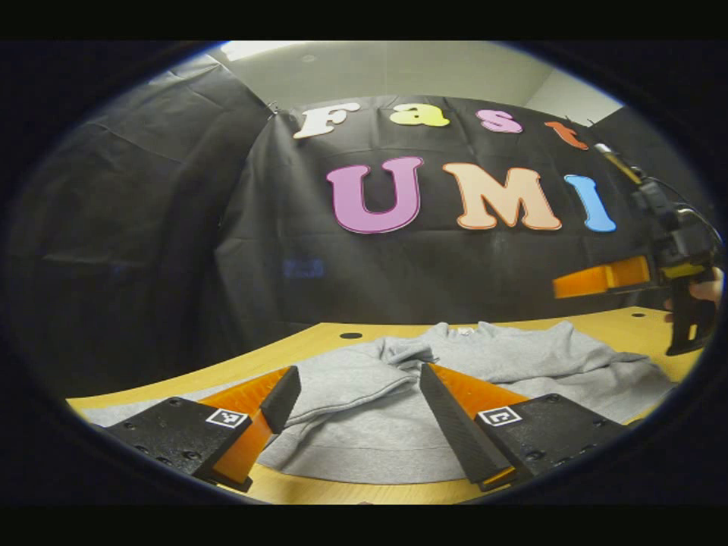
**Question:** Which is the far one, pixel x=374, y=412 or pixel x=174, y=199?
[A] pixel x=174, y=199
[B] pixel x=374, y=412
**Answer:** [A] pixel x=174, y=199

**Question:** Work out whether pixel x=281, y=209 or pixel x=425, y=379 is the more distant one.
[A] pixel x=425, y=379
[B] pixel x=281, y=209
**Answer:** [B] pixel x=281, y=209

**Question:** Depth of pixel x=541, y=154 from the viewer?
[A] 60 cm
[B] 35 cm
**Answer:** [A] 60 cm

